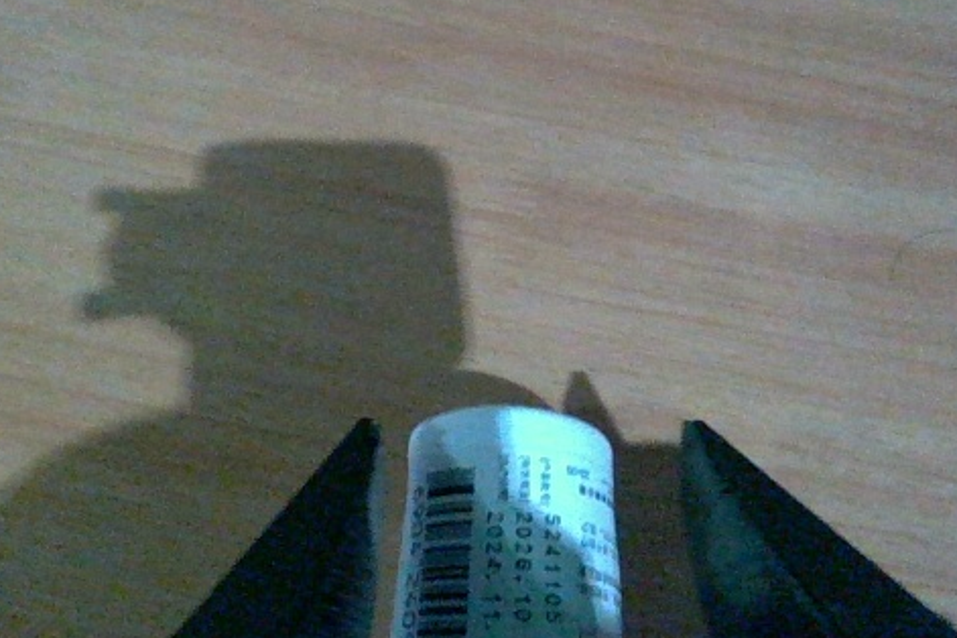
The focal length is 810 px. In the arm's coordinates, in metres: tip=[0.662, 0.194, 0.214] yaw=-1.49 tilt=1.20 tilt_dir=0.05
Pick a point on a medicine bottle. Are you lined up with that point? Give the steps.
Medicine bottle: at (504, 588)
Going straight down, the gripper lands at: (523, 451)
Error right in the image ≈ -0.002 m
Error up in the image ≈ -0.017 m
Image right, in the arm's axes = (cos(yaw), sin(yaw)) = (cos(-1.49), sin(-1.49)) = (0.081, -0.997)
Image up, in the arm's axes = (-sin(yaw), cos(yaw)) = (0.997, 0.081)
Move = error right * image right + error up * image up = -0.002 * (0.081, -0.997) + (-0.017) * (0.997, 0.081) = (-0.017, 0.001) m
New position = tip + move = (0.662, 0.194) + (-0.017, 0.001) = (0.645, 0.195) m
Distance to move = sqrt((-0.017)^2 + 0.001^2) = 0.017 m
Lined up (within 0.02 m)? 0.017 < 0.02, so yes
